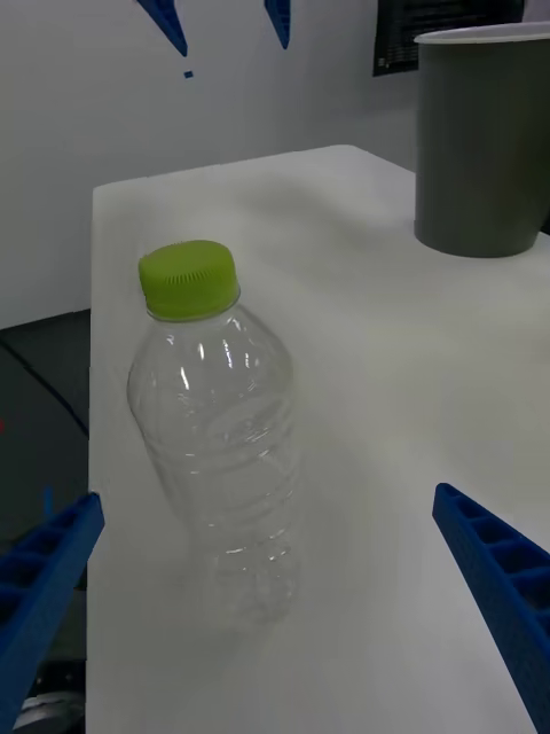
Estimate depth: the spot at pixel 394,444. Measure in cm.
34.0cm
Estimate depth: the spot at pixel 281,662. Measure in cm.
22.7cm
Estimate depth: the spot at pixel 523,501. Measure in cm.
29.3cm
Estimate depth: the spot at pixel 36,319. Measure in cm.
193.1cm
